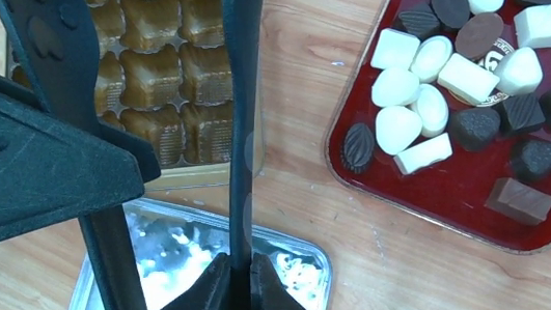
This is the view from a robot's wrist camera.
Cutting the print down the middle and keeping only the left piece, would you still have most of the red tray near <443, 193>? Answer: no
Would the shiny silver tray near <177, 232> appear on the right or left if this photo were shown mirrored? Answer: right
